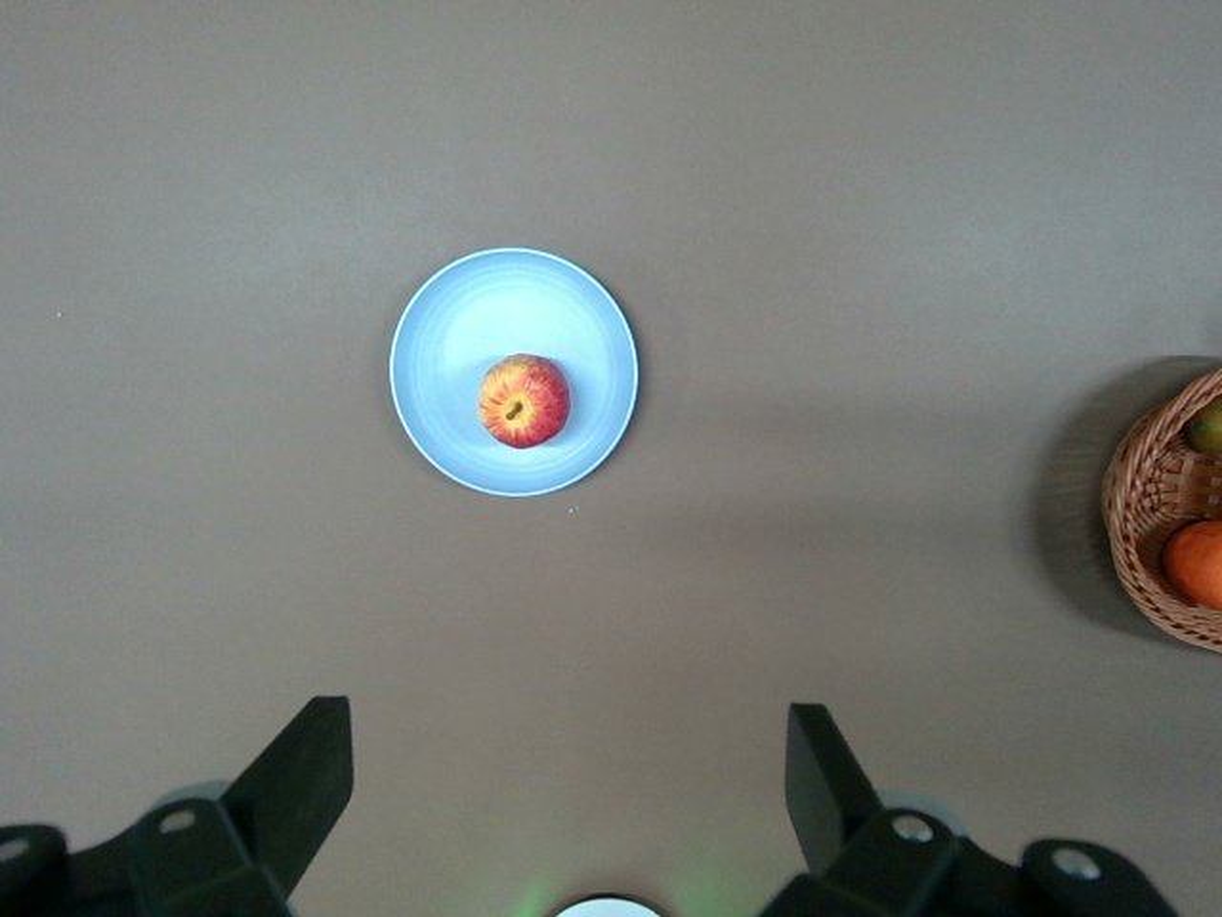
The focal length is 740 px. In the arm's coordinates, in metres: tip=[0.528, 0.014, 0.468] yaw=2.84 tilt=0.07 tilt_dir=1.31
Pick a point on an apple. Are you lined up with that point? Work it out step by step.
Apple: at (524, 392)
Where the gripper would land: (603, 457)
Error right in the picture: about -0.058 m
Error up in the picture: about 0.056 m
Picture right, in the arm's axes = (cos(yaw), sin(yaw)) = (cos(2.84), sin(2.84)) = (-0.955, 0.297)
Picture up, in the arm's axes = (-sin(yaw), cos(yaw)) = (-0.297, -0.955)
Move = error right * picture right + error up * picture up = -0.058 * (-0.955, 0.297) + 0.056 * (-0.297, -0.955) = (0.039, -0.071) m
New position = tip + move = (0.528, 0.014) + (0.039, -0.071) = (0.567, -0.057) m
Distance to move = sqrt(0.039^2 + (-0.071)^2) = 0.081 m
Lined up (within 0.02 m)? 0.081 >= 0.02, so no
